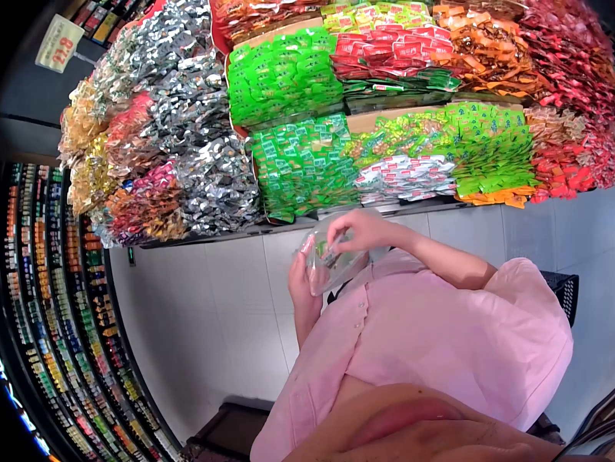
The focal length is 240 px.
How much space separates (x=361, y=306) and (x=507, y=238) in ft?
6.019

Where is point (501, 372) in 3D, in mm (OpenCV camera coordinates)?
(156, 118, 119)

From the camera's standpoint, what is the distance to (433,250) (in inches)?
15.84

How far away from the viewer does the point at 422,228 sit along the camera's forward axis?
1618mm

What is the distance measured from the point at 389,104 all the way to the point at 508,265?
0.513 m

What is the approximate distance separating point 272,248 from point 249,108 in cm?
147.7

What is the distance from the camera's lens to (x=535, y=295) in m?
0.160

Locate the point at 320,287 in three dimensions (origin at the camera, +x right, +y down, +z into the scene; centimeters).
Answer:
(2.6, 11.5, 47.5)

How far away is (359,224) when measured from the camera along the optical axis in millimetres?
442

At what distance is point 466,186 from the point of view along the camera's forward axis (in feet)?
1.837

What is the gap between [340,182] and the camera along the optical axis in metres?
0.658

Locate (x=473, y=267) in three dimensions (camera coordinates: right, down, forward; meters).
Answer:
(0.309, 0.068, 0.360)

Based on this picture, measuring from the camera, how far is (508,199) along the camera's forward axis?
55.0cm

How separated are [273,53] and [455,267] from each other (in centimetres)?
63.8

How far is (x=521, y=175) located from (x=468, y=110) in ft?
0.872

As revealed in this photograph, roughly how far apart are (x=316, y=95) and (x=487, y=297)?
21.38 inches

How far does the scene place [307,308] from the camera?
1.518 ft

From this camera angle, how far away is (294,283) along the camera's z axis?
0.455 m
